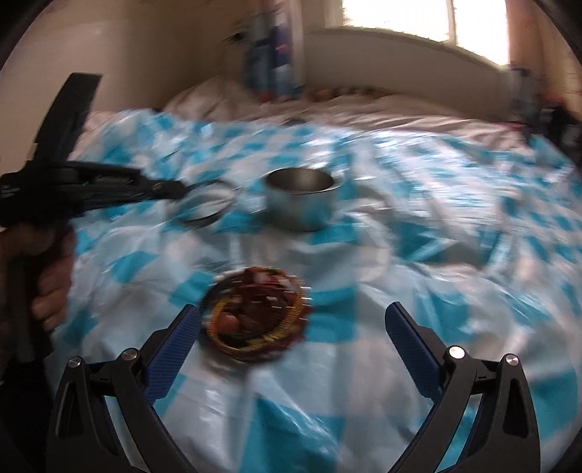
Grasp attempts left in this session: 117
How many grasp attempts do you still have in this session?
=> 117 grasp attempts
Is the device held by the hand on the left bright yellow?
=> No, the device in that hand is black.
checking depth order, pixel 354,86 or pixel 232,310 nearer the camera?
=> It looks like pixel 232,310 is nearer.
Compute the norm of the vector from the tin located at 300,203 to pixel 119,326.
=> About 220 millimetres apart.
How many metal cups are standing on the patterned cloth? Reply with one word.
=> One
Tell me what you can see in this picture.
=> A bed covered in blue and white patterned fabric holds a bundle of dark reddish-brown and yellowish rings and a metal cup, with black gripper fingers at the bottom and a hand holding a black device on the left.
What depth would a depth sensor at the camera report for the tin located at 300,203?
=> 247 millimetres or so.
